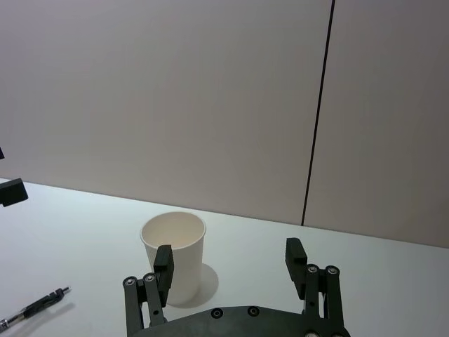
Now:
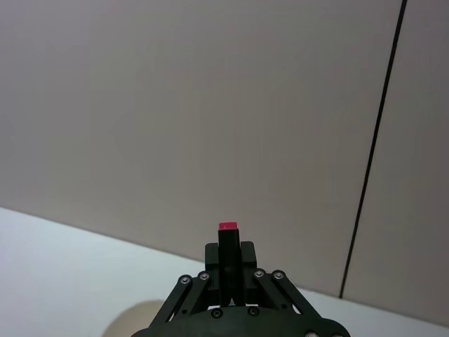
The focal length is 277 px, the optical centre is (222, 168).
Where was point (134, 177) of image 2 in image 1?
[139, 143]
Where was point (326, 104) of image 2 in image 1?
[285, 79]
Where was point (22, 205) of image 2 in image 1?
[32, 177]
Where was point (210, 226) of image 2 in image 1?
[202, 179]
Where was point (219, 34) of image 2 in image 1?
[208, 29]
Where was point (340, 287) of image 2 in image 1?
[301, 217]
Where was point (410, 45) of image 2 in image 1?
[335, 37]
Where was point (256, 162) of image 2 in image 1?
[237, 124]
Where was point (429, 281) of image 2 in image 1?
[359, 204]
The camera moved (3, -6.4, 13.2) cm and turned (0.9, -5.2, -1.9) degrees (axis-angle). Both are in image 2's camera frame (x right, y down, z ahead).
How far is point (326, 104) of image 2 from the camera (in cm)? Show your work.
Same point in image 1: (285, 79)
Lens distortion: small
With the camera's turn undone = (285, 79) rotated by (-0.9, 5.2, 1.9) degrees = (315, 84)
Disparity in y = 84 - 104 = -20 px
Pixels from centre = 84 - 168 = -84 px
Depth = (focal length * move down - pixels from centre * move ahead) / disparity = (277 * (-6.4) - (-84) * 13.2) / (-20) = (-1772.8 - (-1108.8)) / (-20) = -664 / (-20) = 33.2 cm
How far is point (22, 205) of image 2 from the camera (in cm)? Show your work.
Same point in image 1: (32, 177)
Lens distortion: small
With the camera's turn undone = (32, 177) rotated by (-0.9, 5.2, 1.9) degrees = (67, 175)
Disparity in x = 67 - 22 = 45 px
Pixels from centre = 67 - 222 = -155 px
Depth = (focal length * move right - pixels from centre * move ahead) / disparity = (277 * 3 - (-155) * 13.2) / 45 = (831 - (-2046)) / 45 = 2877 / 45 = 63.9 cm
